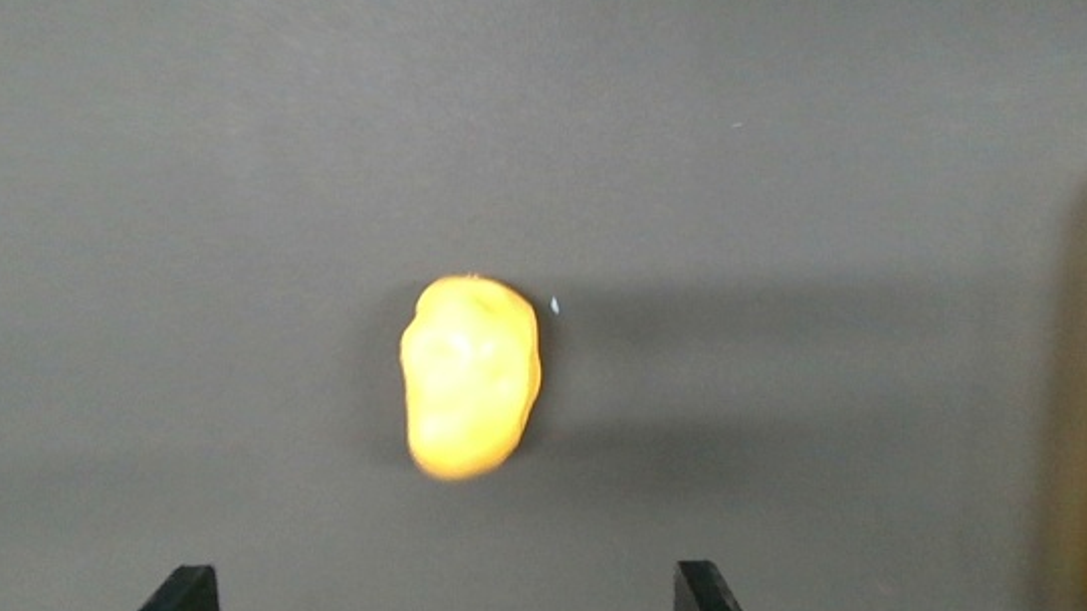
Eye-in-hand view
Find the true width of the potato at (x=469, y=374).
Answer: 6.2 cm
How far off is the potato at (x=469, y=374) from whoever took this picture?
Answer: 33.4 cm
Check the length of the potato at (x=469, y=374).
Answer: 8.9 cm
